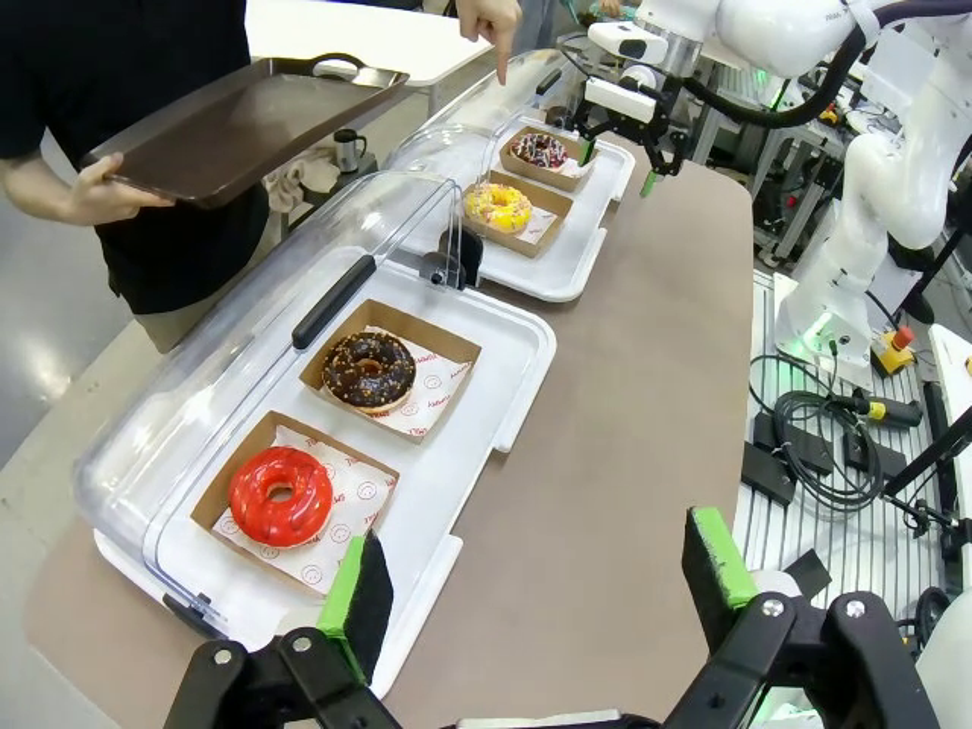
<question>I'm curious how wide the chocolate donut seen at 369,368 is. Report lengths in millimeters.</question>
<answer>approximately 87 mm</answer>
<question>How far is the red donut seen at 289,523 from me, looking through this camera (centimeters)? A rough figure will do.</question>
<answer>approximately 42 cm</answer>
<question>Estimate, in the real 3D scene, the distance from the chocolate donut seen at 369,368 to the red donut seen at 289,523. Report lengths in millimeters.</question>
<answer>approximately 178 mm</answer>
